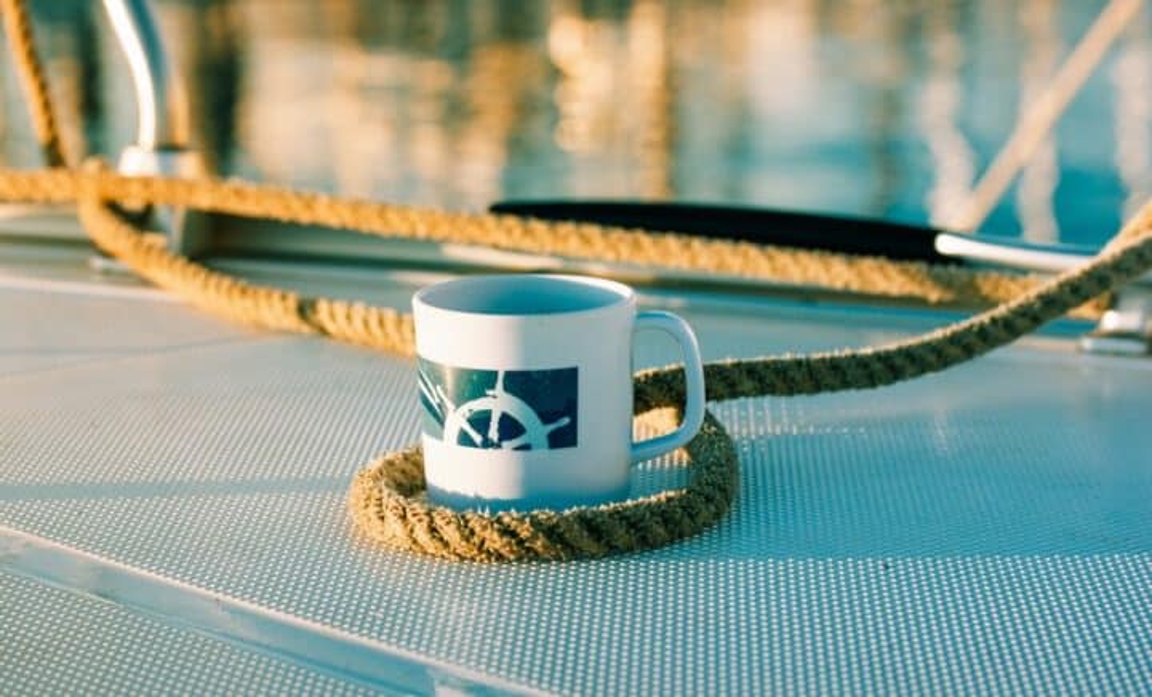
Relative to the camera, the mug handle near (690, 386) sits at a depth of 96.4 centimeters.
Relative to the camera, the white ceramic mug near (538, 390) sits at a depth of 91.8 centimeters.
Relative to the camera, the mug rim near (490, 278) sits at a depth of 97.5 centimeters.
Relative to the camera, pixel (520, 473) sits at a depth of 92.8 centimeters.
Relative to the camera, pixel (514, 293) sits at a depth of 97.6 centimeters.
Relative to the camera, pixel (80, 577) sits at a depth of 90.4 centimeters.
